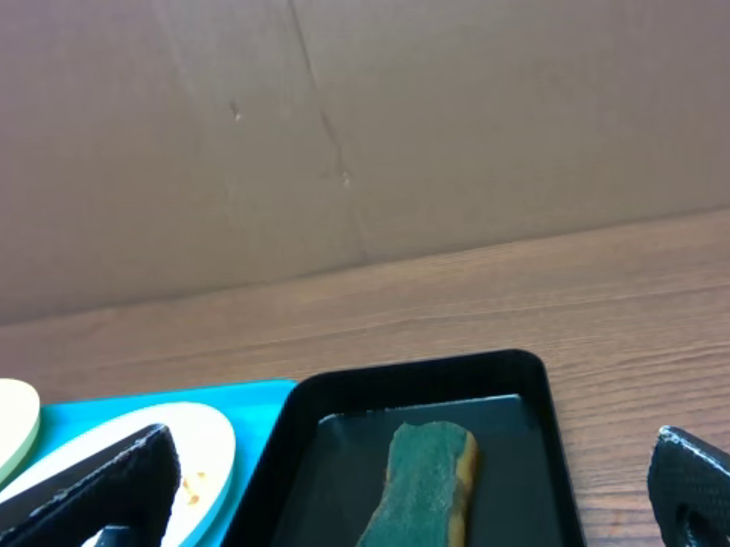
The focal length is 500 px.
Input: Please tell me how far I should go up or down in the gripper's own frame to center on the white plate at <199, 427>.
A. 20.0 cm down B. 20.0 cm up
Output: A.
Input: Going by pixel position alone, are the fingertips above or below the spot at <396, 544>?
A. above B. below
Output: A.
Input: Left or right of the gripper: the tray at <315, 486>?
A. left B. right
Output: A.
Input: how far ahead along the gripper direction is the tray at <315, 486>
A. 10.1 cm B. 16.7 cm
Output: B.
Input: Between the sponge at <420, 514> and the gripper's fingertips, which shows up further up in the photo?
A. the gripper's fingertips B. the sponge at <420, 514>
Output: A.
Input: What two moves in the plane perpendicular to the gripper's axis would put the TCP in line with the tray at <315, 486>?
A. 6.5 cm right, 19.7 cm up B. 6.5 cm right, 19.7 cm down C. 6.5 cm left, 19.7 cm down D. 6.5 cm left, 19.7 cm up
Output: C.
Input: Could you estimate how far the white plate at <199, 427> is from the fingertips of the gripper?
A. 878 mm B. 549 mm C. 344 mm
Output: C.
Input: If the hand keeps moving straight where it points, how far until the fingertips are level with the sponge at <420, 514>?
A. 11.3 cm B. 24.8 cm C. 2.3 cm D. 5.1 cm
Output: A.
